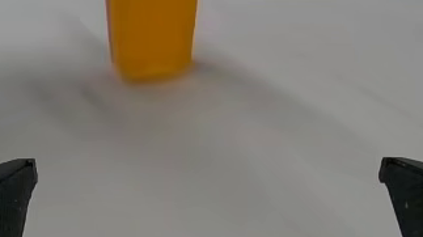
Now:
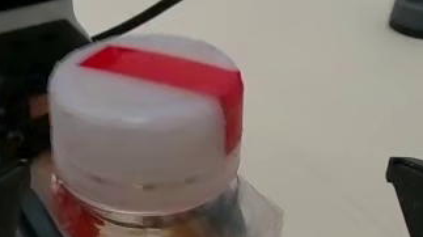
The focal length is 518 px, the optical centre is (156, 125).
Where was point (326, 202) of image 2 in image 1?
[360, 105]
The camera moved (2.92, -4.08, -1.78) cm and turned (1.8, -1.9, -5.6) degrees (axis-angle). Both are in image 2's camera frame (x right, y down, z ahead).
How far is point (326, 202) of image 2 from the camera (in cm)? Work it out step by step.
Match in image 1: (360, 105)
Lens distortion: small
Corrected for the turn = (360, 105) rotated by (-1.8, 1.9, 5.6) degrees = (380, 142)
Parallax in y = 142 - 202 = -60 px
Pixels from centre = 142 - 125 = 17 px
Depth = (focal length * move down - pixels from centre * move ahead) / parallax = (518 * (-4.08) - 17 * (-1.78)) / (-60) = (-2113.44 - (-30.26)) / (-60) = -2083.18 / (-60) = 34.7 cm
